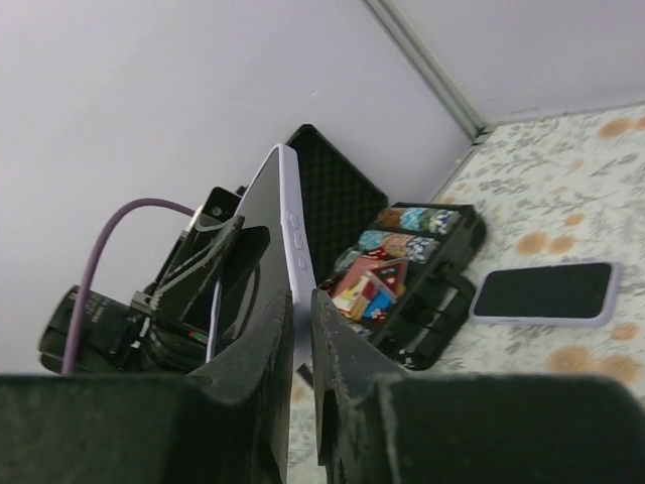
What's the distance from my viewpoint to the spot at pixel x=541, y=311 (inches)? Answer in a sentence.
Answer:
I'd estimate 18.3 inches.
What's the as-the-crow-flies distance from the spot at pixel x=582, y=341 to the spot at pixel x=129, y=55 (inches)? Tell me briefly.
Answer:
Roughly 28.0 inches.
Tell me how far it is between the spot at pixel x=541, y=311 and the spot at pixel x=133, y=213. Answer in inches. Tell me briefly.
Answer:
Just about 23.6 inches.
How far off is the spot at pixel x=129, y=55 from whoever took this picture (inches)? Answer in a sentence.
Answer:
The camera is 26.2 inches from the spot at pixel x=129, y=55.
